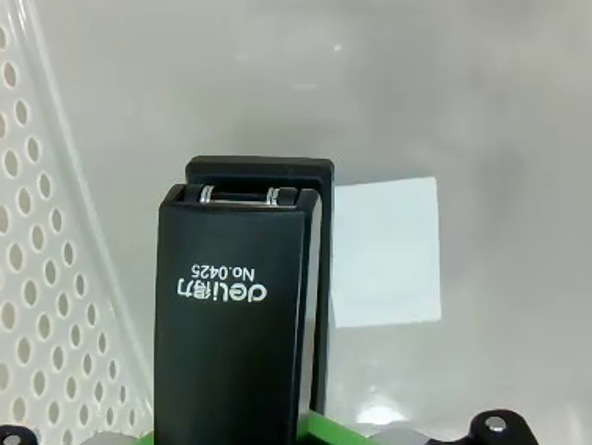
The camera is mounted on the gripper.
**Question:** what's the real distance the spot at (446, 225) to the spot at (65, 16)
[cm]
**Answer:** 13.1

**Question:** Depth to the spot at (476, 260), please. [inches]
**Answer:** 6.9

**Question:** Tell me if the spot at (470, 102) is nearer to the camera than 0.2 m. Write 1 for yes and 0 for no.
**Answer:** 1

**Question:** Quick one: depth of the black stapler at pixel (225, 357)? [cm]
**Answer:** 9.8

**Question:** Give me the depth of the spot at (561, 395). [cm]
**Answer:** 19.4

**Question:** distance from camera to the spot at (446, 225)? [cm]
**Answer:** 17.1

